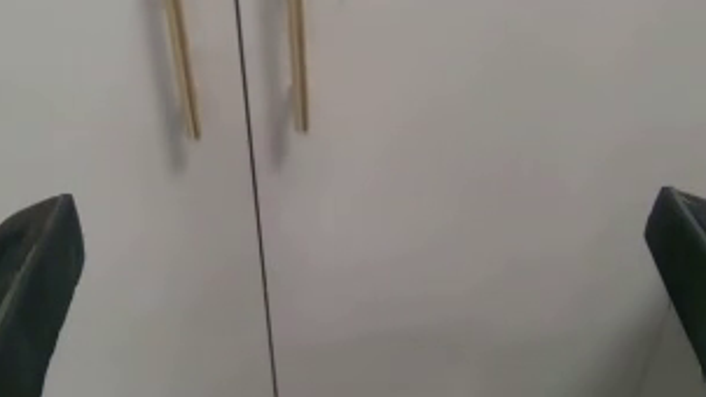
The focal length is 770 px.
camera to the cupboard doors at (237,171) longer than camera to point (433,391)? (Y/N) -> N
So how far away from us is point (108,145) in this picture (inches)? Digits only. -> 23.1
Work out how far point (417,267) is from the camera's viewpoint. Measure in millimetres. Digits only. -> 709
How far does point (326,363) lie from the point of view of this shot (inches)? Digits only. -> 30.7
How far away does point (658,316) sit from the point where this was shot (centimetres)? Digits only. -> 78.8
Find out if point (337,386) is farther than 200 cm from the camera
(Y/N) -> N
